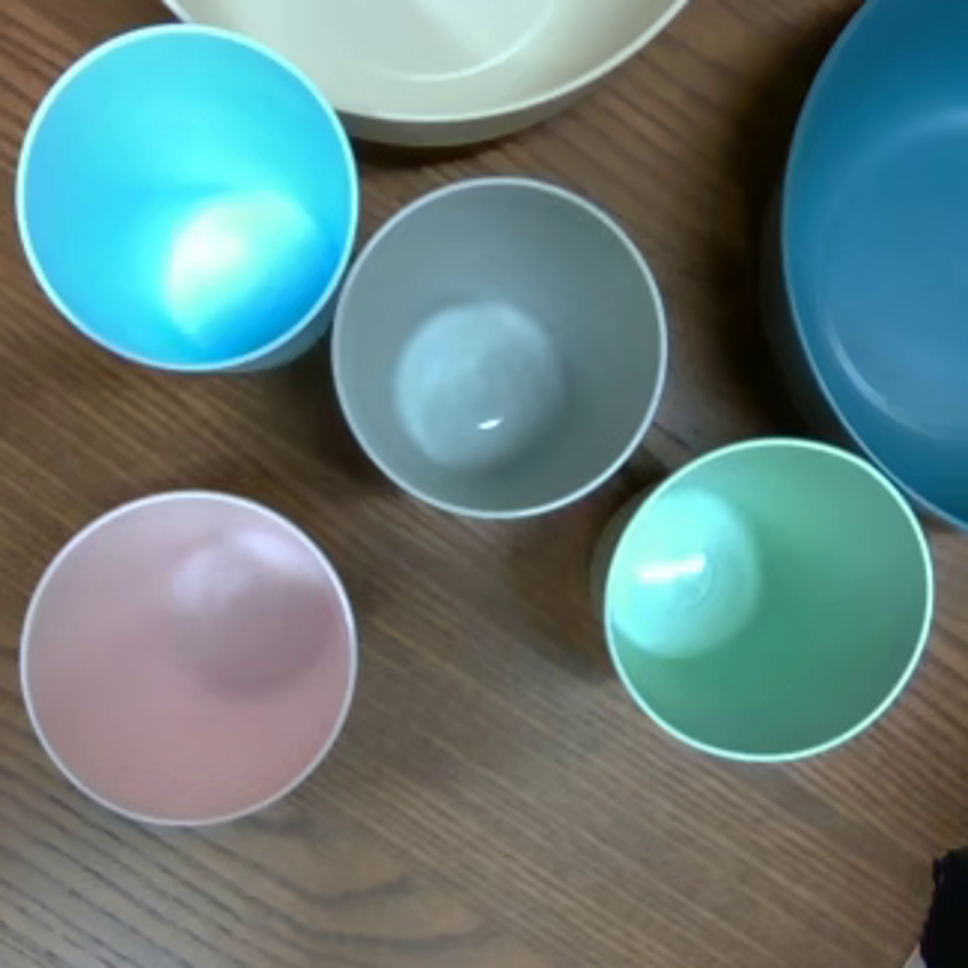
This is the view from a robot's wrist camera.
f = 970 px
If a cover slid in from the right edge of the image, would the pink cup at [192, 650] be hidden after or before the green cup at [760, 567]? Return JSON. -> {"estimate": "after"}
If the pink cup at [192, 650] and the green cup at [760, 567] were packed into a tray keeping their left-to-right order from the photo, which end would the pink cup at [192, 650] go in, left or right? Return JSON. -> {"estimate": "left"}
